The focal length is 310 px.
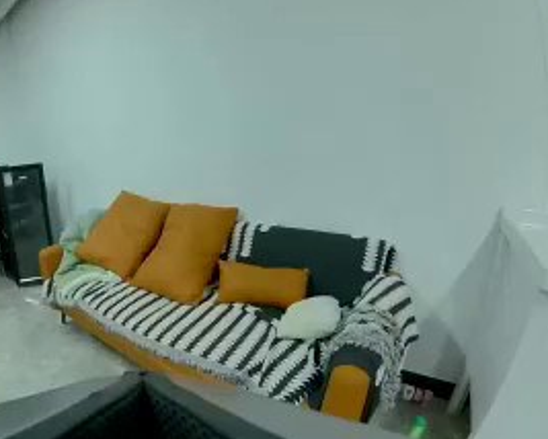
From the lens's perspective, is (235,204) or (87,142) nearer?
(235,204)

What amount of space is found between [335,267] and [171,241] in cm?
72.3

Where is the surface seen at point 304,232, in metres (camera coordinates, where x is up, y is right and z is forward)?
(-0.056, 0.131, 1.394)

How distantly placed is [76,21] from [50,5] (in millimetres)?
516

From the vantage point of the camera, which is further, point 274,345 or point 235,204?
point 235,204

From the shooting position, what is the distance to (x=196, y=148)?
157.0 cm

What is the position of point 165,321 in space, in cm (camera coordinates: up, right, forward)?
(-40.2, -39.9, 112.4)

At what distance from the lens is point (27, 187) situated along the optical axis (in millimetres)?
1881

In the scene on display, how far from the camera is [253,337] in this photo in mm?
1076

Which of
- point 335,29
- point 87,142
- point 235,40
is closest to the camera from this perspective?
point 335,29

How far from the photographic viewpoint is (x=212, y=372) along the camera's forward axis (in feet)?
3.07

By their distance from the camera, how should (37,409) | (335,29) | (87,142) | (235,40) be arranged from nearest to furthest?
(37,409), (335,29), (235,40), (87,142)

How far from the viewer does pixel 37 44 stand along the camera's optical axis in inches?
77.93

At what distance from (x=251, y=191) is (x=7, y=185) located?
1.92m

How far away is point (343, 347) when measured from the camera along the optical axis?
0.80 meters

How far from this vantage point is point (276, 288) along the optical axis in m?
1.27

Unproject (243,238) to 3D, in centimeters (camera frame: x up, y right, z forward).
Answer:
(-9.2, -14.0, 148.4)

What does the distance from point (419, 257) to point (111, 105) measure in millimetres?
1886

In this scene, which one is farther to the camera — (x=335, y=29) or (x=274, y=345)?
(x=335, y=29)

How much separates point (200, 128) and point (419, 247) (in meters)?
1.12

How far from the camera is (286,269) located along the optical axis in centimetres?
133.5

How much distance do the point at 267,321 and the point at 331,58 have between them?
103.5 centimetres

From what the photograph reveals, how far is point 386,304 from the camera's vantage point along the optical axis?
0.99 metres
